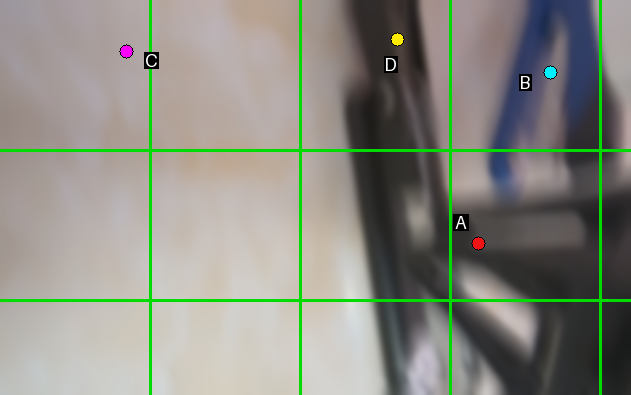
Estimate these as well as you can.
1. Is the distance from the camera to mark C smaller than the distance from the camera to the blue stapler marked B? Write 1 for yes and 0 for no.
1
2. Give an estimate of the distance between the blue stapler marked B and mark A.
20.3 centimeters
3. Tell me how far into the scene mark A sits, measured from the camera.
16.8 centimeters
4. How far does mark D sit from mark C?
10.5 centimeters
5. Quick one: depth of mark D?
20.5 centimeters
